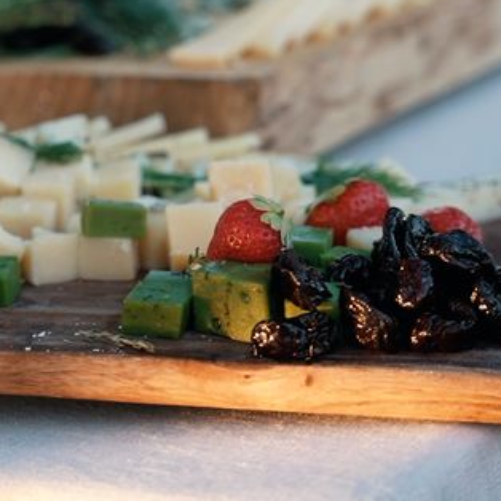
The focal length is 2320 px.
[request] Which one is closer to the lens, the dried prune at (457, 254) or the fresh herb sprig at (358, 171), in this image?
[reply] The dried prune sits closer.
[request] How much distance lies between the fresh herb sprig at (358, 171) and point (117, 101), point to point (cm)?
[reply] Roughly 17.8 centimetres in a straight line.
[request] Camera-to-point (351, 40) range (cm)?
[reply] Roughly 97.4 centimetres.
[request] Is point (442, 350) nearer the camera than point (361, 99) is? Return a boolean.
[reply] True
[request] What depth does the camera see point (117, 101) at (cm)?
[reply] Point (117, 101) sits about 93.9 centimetres away.
